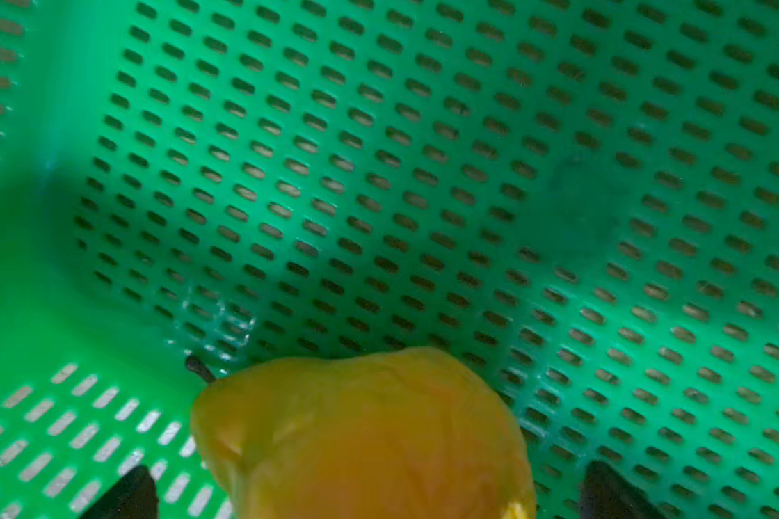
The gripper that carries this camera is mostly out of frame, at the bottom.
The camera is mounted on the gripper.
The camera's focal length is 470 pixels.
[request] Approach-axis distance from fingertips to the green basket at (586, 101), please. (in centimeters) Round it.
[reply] Approximately 6 centimeters.
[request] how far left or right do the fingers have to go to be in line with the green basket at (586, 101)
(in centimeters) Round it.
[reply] My estimate is 6 centimeters to the right.
